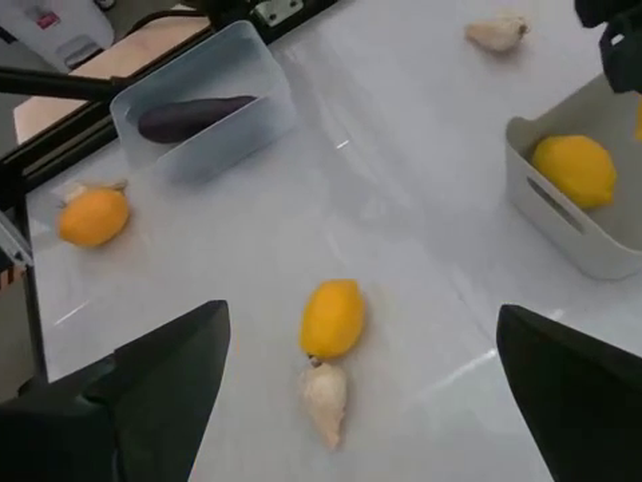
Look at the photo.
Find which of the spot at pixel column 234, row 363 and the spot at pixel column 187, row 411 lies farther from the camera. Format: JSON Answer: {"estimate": "spot at pixel column 234, row 363"}
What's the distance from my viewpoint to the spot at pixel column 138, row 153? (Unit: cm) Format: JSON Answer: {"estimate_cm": 48}
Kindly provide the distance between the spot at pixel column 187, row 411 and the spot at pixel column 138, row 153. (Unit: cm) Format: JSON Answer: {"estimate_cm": 45}
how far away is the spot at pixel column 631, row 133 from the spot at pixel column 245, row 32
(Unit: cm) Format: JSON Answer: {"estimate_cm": 40}
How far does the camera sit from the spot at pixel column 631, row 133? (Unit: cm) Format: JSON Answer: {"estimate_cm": 37}
